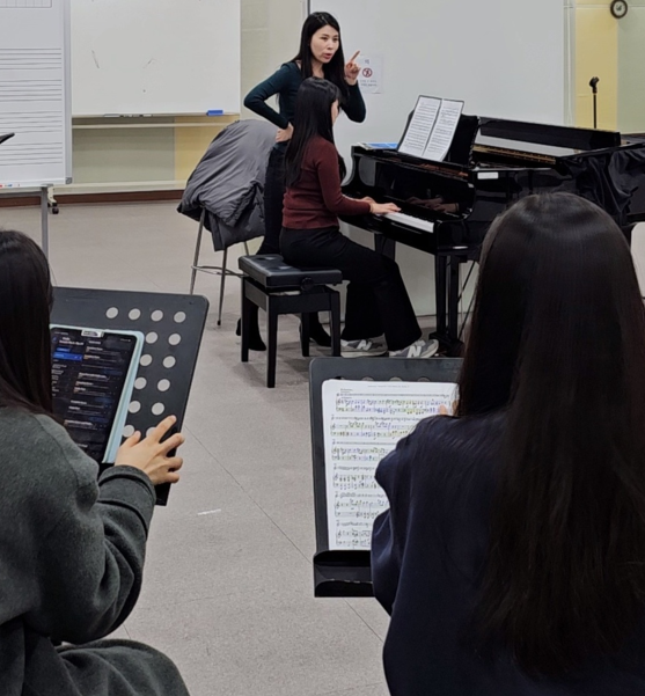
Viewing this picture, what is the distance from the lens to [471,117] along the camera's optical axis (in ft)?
16.1

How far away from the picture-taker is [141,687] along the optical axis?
1546 millimetres

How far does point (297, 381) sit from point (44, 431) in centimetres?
361

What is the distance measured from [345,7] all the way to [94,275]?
7.98 ft

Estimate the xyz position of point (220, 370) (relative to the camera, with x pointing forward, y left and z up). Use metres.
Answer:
(5.03, 0.45, -0.10)

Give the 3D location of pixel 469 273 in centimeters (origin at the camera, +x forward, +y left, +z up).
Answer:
(572, -74, 38)

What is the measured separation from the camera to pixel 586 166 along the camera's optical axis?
4820 millimetres

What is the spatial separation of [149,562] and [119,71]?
7633 mm

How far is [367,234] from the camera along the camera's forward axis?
5.80m

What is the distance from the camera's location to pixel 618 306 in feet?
3.91

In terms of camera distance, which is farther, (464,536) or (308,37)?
(308,37)

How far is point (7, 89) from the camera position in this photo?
167 inches

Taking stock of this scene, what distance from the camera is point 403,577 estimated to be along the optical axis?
1301mm

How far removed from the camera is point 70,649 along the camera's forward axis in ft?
5.08

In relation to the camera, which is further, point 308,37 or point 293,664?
point 308,37

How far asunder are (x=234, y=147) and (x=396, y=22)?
102cm

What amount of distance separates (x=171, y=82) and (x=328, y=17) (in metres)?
5.39

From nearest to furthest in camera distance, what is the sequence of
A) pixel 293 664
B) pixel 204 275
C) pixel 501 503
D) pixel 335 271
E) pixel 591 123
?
pixel 501 503 < pixel 293 664 < pixel 335 271 < pixel 204 275 < pixel 591 123

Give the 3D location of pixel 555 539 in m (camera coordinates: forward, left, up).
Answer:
(1.20, -0.25, -0.20)

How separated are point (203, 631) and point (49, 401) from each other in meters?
1.49

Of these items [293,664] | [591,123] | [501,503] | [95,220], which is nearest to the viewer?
[501,503]

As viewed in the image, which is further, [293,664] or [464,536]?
[293,664]

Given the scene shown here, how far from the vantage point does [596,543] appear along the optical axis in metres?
1.21
